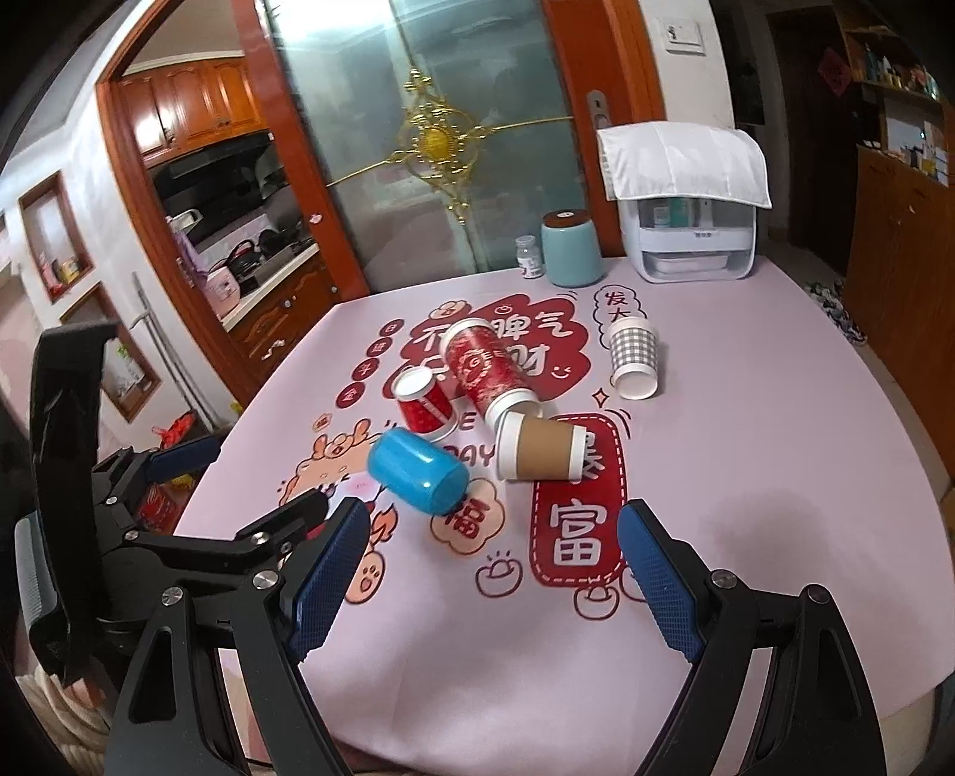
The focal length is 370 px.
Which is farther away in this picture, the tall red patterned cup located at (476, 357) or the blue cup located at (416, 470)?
the tall red patterned cup

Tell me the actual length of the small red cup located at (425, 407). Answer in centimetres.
approx. 9.6 centimeters

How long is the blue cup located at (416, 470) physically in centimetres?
approx. 11.3 centimeters

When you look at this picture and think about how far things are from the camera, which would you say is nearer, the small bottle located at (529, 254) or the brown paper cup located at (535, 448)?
the brown paper cup

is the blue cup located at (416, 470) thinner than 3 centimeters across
nope

